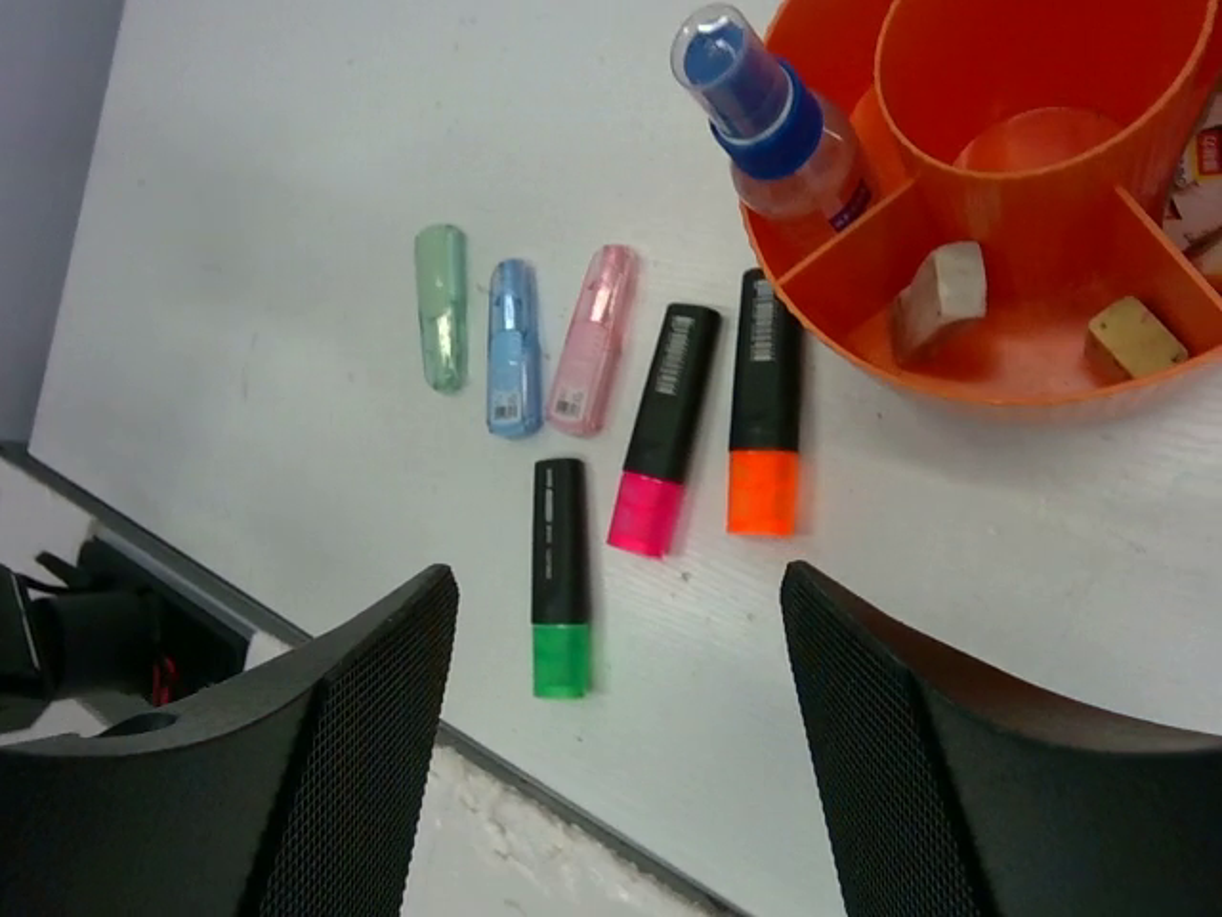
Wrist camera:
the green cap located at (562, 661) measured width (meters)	0.024
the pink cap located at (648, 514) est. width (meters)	0.026
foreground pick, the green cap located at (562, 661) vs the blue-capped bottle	blue-capped bottle
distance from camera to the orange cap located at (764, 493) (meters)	0.284
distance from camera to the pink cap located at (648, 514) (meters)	0.308
